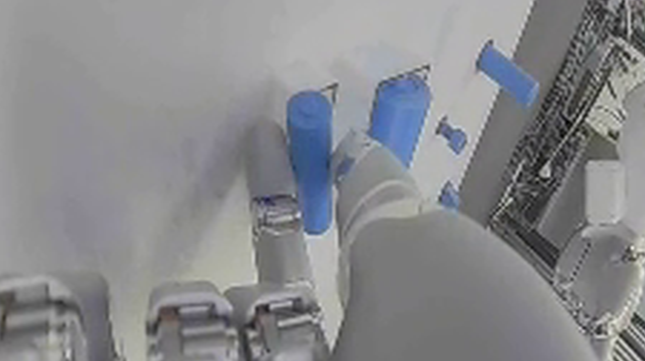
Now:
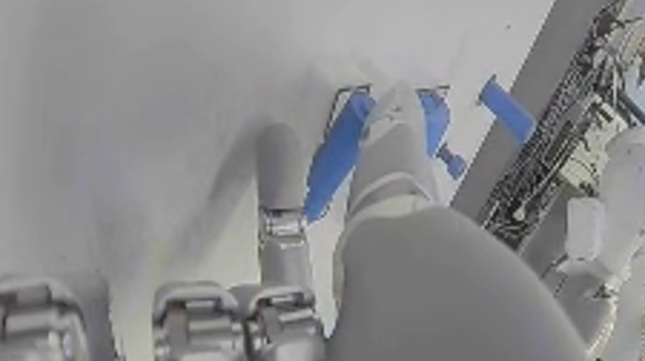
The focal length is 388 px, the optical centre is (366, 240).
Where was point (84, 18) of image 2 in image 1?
[31, 96]
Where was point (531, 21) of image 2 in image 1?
out of view
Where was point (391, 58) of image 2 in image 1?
[363, 48]
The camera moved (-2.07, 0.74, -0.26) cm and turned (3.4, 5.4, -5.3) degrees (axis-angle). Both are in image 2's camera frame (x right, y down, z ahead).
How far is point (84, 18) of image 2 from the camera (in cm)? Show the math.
Match in image 1: (31, 96)
Lens distortion: too large to triangulate
Depth by eye ≈ 6.3 cm
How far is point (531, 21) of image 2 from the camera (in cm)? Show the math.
Match in image 1: out of view, so can't triangulate
Depth by eye ≈ 27.9 cm
